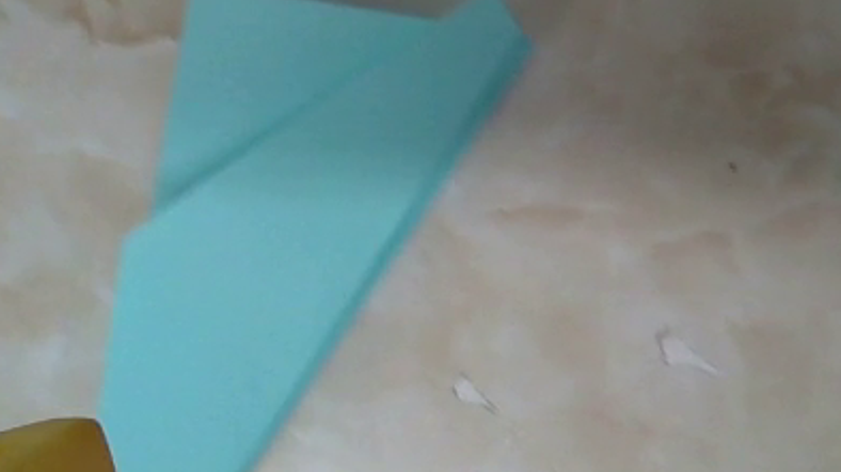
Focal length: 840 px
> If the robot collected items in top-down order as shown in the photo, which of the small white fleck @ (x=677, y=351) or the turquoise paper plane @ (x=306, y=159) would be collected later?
The small white fleck
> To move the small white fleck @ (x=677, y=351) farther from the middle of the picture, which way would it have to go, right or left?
Right
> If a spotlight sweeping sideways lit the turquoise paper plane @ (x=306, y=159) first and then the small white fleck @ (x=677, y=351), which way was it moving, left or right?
Right
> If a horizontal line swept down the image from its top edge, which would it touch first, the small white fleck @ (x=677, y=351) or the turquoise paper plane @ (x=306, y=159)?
The turquoise paper plane
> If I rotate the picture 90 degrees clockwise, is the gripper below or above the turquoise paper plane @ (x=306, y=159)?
Below
